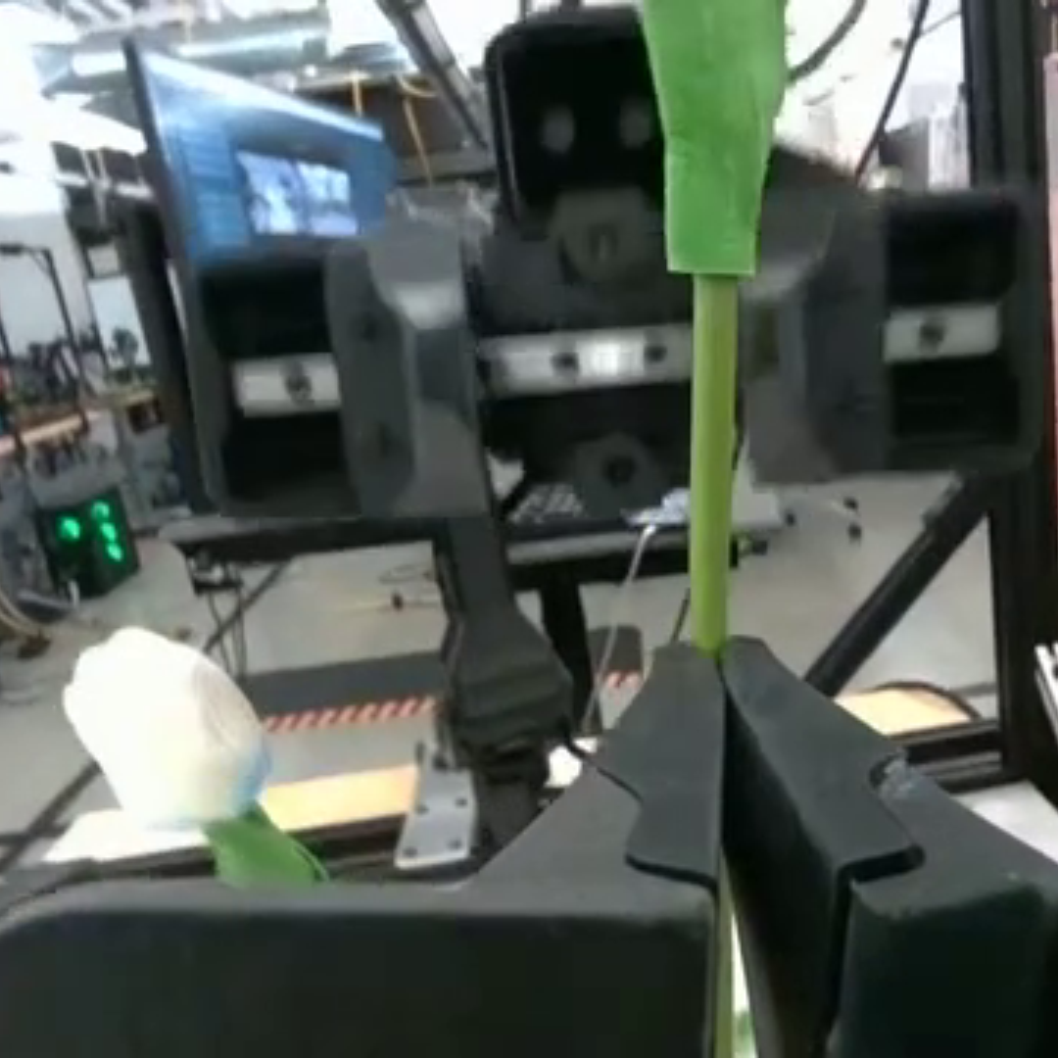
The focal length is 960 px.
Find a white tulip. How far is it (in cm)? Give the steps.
Location: (160, 709)
Edge pixels: (112, 638), (224, 817)
Span in pixels = √((224 - 112)² + (817 - 638)²) = 211 px
Real span ≈ 4.6 cm
Distance = focal length · real span / span in pixels = 960 · 4.6 / 211 = 20.9 cm
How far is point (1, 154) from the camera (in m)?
4.70
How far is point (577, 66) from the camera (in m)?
0.21
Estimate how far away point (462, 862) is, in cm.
65.2
